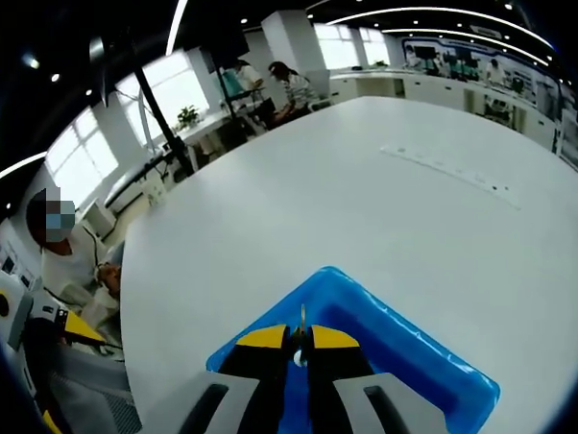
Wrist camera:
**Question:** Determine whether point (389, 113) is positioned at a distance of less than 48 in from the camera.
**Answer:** Yes

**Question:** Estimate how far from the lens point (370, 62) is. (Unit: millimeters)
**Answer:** 4075 mm

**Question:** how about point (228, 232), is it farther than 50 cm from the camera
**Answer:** No

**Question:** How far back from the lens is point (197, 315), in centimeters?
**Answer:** 20.0 cm

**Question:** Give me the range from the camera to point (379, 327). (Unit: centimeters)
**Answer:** 12.0 cm

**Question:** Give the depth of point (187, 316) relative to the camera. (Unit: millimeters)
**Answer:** 202 mm

